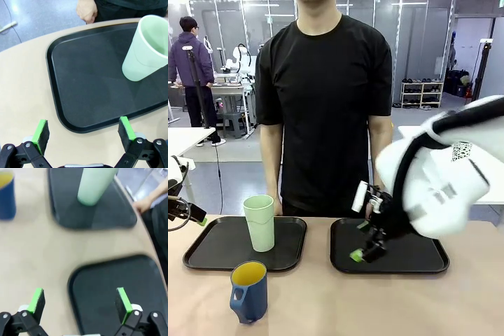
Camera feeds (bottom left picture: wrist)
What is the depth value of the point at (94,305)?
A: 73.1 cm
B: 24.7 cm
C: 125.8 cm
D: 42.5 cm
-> B
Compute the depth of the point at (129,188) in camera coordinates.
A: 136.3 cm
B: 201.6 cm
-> B
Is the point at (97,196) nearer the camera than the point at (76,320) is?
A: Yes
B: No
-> B
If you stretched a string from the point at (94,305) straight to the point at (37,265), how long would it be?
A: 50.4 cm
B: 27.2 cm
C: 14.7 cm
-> C
